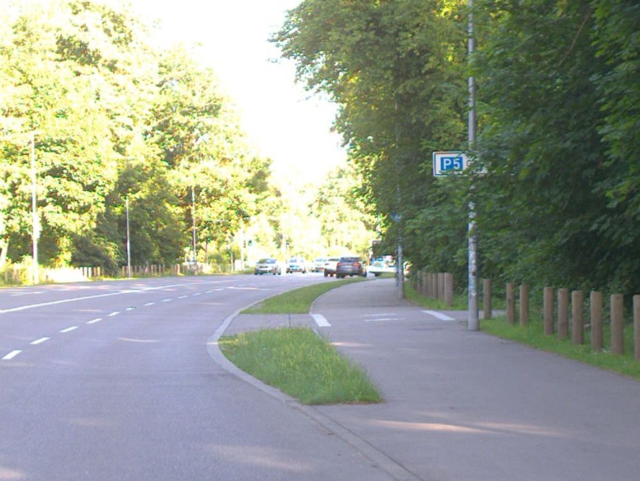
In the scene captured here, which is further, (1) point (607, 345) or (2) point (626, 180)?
(2) point (626, 180)

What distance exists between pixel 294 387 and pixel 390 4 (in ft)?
123

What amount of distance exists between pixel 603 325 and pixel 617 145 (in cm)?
284

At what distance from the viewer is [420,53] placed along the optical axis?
61530 mm

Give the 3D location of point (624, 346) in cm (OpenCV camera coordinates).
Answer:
(402, 140, 2931)

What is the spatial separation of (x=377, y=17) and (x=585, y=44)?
2426cm

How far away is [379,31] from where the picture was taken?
60.2 meters

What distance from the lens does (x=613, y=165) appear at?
113ft

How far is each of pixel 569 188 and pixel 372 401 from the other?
49.6 feet

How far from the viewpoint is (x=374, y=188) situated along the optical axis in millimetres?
74679

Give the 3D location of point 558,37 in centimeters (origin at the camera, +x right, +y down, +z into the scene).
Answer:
(389, -327, 3613)

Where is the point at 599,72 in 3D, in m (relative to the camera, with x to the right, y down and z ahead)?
(4.49, -2.68, 35.70)

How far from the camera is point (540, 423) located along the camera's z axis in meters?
18.4

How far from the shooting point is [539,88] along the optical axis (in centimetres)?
3721

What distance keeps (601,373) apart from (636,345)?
370cm

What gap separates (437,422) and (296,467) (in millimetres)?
3478

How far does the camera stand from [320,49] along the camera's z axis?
68935 mm

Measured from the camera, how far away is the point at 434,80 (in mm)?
60976

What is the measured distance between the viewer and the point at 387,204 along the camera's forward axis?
7793 cm
